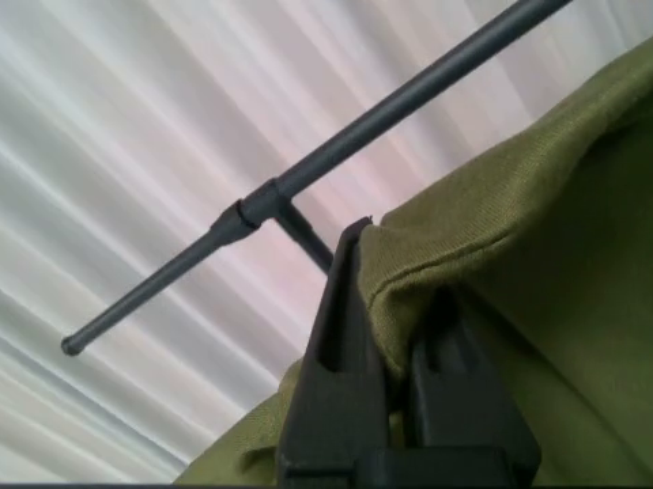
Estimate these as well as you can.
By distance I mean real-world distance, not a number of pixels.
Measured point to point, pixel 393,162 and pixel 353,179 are 11 centimeters apart.
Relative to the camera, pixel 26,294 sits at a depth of 122 centimeters.
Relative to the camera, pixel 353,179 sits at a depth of 107 centimeters.
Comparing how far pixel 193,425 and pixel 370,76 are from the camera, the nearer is pixel 370,76.
